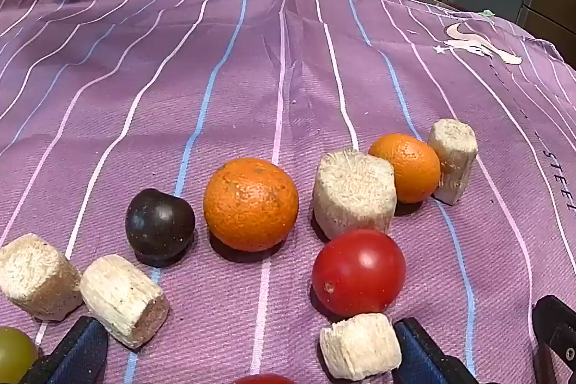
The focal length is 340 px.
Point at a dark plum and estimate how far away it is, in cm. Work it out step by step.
Location: (159, 226)
Edge pixels: (125, 218), (193, 241)
Apparent size = √((193 - 125)² + (241 - 218)²) = 72 px
Real size ≈ 2.7 cm
Depth = focal length × real size / apparent size = 340 × 2.7 / 72 = 12.8 cm
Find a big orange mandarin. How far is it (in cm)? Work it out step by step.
Location: (250, 204)
Edge pixels: (202, 205), (298, 205)
Apparent size = 298 - 202 = 96 px
Real size ≈ 3.4 cm
Depth = focal length × real size / apparent size = 340 × 3.4 / 96 = 12.0 cm
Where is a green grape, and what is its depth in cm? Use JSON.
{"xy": [2, 355], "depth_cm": 8.7}
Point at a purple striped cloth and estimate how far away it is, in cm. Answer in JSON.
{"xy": [240, 84], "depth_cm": 20.1}
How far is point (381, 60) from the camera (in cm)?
22.9
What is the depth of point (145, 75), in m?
0.212
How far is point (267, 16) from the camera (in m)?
0.266
